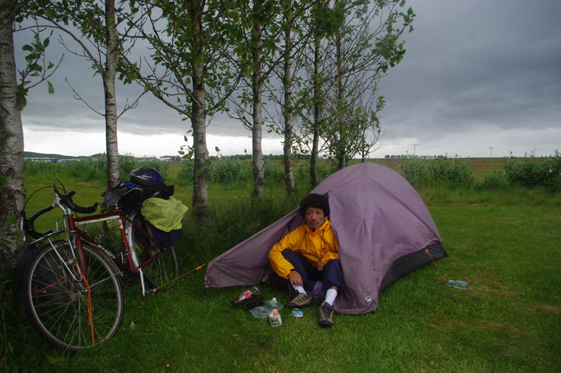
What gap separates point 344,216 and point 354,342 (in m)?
1.56

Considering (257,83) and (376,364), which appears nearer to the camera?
(376,364)

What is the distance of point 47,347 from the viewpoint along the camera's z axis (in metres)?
2.78

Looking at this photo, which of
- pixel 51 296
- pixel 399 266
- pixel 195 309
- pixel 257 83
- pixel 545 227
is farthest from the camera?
pixel 545 227

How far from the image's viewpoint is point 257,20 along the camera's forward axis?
436 cm

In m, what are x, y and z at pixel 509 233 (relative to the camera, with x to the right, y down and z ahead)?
(5.13, 1.06, 7.32)

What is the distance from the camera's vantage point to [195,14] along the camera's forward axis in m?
4.28

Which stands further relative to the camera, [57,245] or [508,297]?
[508,297]

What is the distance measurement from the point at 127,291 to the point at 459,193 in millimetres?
12525

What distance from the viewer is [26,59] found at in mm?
3053

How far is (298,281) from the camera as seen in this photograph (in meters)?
3.90

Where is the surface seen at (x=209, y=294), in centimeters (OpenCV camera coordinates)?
(-91, 138, 416)

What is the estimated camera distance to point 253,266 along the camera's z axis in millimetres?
4379

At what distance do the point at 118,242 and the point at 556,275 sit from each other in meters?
6.27

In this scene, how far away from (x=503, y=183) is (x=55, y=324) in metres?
15.5

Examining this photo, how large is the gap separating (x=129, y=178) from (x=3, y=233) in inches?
53.9

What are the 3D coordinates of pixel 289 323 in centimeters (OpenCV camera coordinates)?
(10, 149, 354)

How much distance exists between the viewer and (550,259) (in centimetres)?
561

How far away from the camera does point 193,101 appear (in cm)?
509

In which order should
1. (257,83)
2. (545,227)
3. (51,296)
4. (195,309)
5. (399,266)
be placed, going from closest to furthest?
(51,296) → (195,309) → (399,266) → (257,83) → (545,227)

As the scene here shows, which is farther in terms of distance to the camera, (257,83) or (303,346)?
(257,83)

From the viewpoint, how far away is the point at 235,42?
4.23m

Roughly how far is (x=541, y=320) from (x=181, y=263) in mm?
4473
